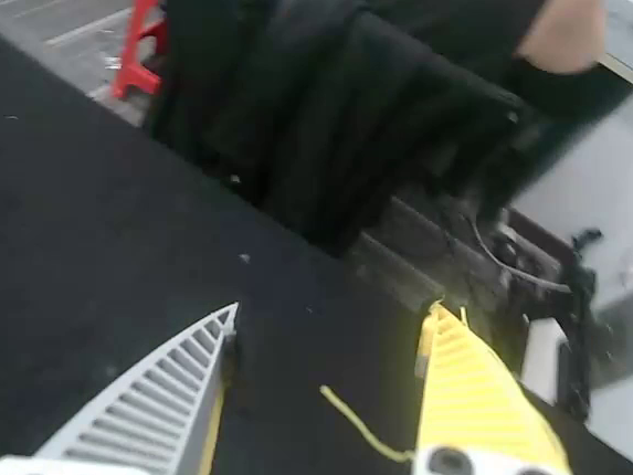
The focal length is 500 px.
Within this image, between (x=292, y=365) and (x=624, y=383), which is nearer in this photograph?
(x=292, y=365)

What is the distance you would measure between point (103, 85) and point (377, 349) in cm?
133.5

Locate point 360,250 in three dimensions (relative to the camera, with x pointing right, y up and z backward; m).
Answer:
(0.135, -0.039, -1.550)

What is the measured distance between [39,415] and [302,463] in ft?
0.626

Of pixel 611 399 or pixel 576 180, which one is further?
pixel 576 180

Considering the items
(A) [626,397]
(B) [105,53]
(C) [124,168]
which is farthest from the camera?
(B) [105,53]

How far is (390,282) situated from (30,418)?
125.5 cm

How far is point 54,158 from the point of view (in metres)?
0.455

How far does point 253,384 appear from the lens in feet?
1.338

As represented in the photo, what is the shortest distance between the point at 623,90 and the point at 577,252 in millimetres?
612

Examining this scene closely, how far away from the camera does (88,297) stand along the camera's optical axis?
0.396 metres

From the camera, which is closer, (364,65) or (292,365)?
(292,365)

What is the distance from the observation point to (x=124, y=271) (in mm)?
419

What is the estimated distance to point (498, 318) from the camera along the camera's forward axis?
5.245ft

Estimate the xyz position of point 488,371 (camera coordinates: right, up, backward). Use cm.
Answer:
(3.5, -2.7, -10.4)

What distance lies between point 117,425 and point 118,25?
1.846 m

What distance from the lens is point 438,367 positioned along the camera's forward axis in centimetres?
10.8

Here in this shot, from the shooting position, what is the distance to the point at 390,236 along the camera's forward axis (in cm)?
163.2

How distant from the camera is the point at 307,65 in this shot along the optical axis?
0.528 metres

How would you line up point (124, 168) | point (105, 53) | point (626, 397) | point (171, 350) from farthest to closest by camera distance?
point (105, 53)
point (626, 397)
point (124, 168)
point (171, 350)

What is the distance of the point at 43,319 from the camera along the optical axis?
1.223 ft

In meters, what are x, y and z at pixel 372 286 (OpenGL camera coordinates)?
(0.057, -0.050, -0.511)

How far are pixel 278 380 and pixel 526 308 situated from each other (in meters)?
1.343
